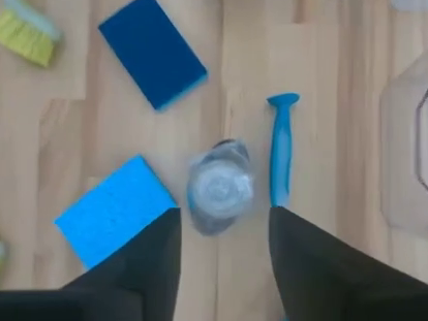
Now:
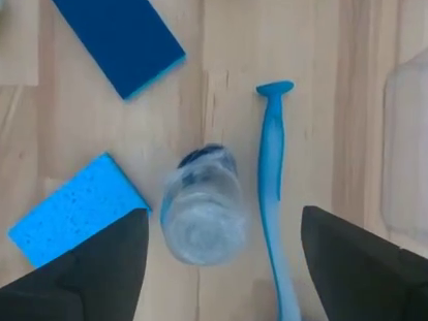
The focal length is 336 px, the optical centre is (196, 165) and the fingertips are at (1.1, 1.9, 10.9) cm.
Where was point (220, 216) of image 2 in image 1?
[234, 175]
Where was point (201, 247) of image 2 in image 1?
[218, 199]
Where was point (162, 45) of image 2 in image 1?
[187, 66]
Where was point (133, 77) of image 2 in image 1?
[164, 92]
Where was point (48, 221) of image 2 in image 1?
[89, 212]
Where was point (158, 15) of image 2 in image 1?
[185, 41]
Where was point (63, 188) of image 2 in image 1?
[102, 184]
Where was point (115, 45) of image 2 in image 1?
[149, 66]
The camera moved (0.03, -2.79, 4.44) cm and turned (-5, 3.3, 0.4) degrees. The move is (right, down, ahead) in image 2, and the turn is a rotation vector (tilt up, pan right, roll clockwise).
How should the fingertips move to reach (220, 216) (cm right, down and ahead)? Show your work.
In image 1: (234, 175)
Lens distortion: small
With the camera's turn undone = (234, 175) rotated by (5, -3.3, -0.4) degrees = (214, 145)
Parallax in y = 145 − 216 = -71 px
Pixels from centre = 145 − 165 = -20 px
Depth = (focal length × move down − pixels from centre × move ahead) / parallax = (336 × (-2.79) − (-20) × 4.44) / (-71) = (-937.44 − (-88.8)) / (-71) = -848.64 / (-71) = 12.0 cm
Right of the camera = (x − centre x) × depth / focal length = (220 − 196) × 12.0 / 336 = 0.9 cm
Down from the camera = (y − centre y) × depth / focal length = (216 − 165) × 12.0 / 336 = 1.8 cm
Offset = (right, down, depth) − fingertips = (0.9, 1.8, 12.0) − (1.1, 1.9, 10.9) = (-0.2, -0.1, 1.1) cm
Between the fingers? maybe
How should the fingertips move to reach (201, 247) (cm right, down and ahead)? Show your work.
In image 1: (218, 199)
Lens distortion: small
With the camera's turn undone = (218, 199) rotated by (5, -3.3, -0.4) degrees = (199, 169)
Parallax in y = 169 − 247 = -78 px
Pixels from centre = 169 − 165 = 4 px
Depth = (focal length × move down − pixels from centre × move ahead) / parallax = (336 × (-2.79) − 4 × 4.44) / (-78) = (-937.44 − 17.76) / (-78) = -955.2 / (-78) = 12.2 cm
Right of the camera = (x − centre x) × depth / focal length = (201 − 196) × 12.2 / 336 = 0.2 cm
Down from the camera = (y − centre y) × depth / focal length = (247 − 165) × 12.2 / 336 = 3.0 cm
Offset = (right, down, depth) − fingertips = (0.2, 3.0, 12.2) − (1.1, 1.9, 10.9) = (-0.9, 1.1, 1.3) cm
Between the fingers? maybe
